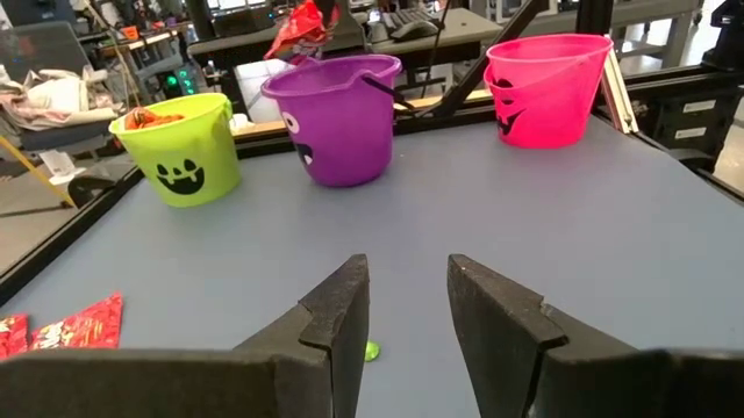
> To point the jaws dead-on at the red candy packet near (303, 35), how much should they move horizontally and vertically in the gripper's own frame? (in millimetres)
79 millimetres to the left, 92 millimetres up
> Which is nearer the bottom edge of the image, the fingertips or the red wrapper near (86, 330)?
The red wrapper near (86, 330)
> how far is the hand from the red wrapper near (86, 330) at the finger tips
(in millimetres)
Around 342 millimetres
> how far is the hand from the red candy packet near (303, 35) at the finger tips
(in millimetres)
Around 321 millimetres
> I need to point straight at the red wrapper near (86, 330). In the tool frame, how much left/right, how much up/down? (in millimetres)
258 millimetres to the left, 149 millimetres down
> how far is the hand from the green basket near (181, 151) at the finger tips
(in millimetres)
Around 434 millimetres
